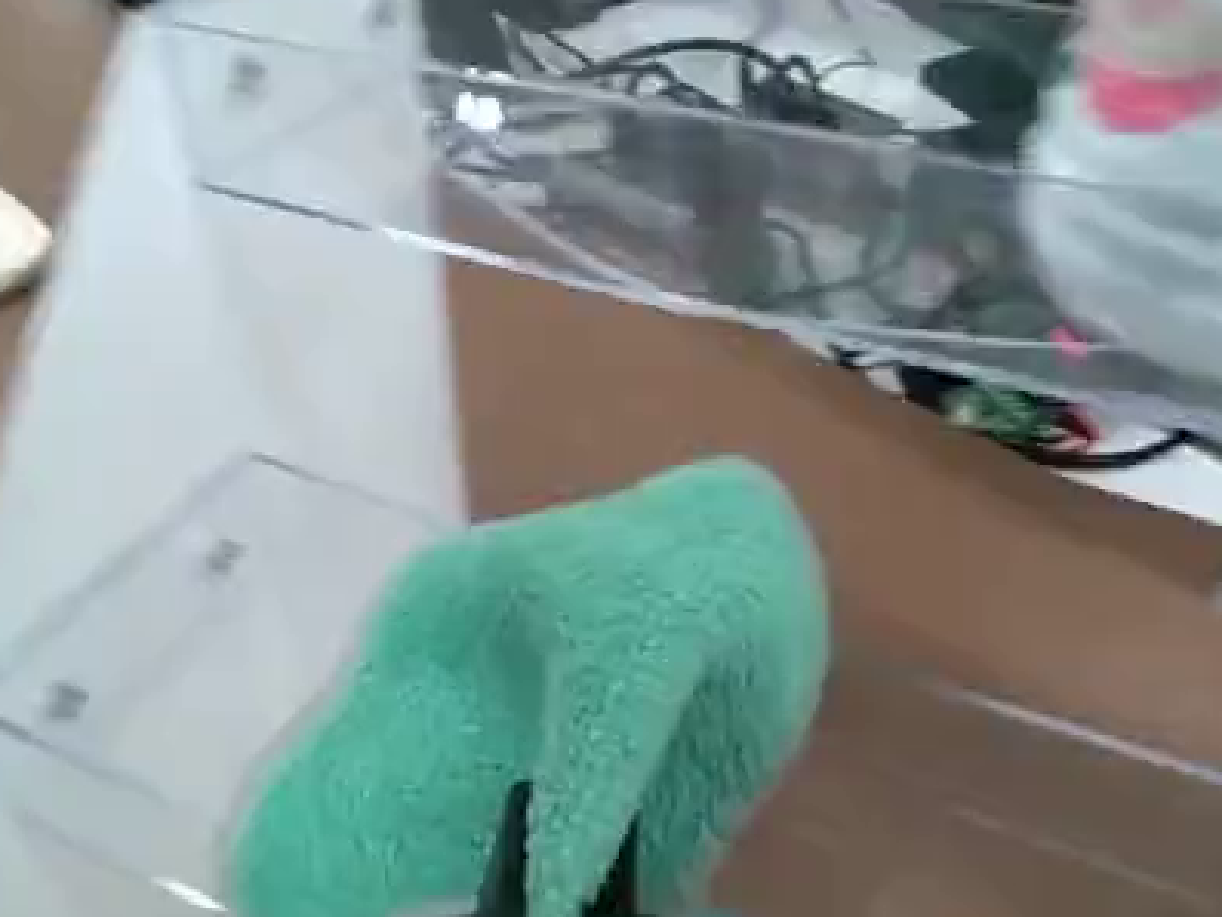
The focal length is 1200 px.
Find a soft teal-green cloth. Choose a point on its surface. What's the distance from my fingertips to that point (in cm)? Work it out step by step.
Where the fingertips would meet: pixel (582, 838), depth ≈ 15.6 cm
Soft teal-green cloth: pixel (620, 653), depth ≈ 14.4 cm
Forward = object depth - fingertip depth = 14.4 - 15.6 = -1.2 cm
Right of the fingertips ≈ 0.5 cm
Down from the fingertips ≈ -2.6 cm
Distance = √(forward² + right² + down²) = √((-1.2)² + 0.5² + (-2.6)²) = 2.9 cm
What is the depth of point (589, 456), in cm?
45.0
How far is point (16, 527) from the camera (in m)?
0.202
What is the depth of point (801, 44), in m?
0.231
